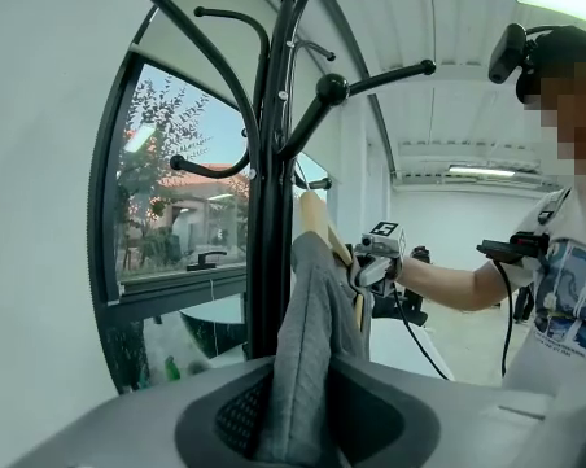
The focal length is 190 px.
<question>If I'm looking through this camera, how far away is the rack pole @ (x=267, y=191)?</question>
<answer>219 mm</answer>
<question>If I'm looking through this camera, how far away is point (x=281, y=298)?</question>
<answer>219 mm</answer>
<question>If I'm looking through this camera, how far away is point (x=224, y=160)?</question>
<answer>801 mm</answer>
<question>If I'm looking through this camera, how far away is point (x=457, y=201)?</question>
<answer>3330 mm</answer>
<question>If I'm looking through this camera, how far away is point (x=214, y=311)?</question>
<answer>957 mm</answer>
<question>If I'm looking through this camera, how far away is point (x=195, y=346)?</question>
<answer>853 mm</answer>
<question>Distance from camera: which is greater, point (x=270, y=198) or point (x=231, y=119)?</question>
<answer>Point (x=231, y=119)</answer>
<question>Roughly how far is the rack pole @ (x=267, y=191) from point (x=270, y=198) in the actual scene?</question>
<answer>9 mm</answer>
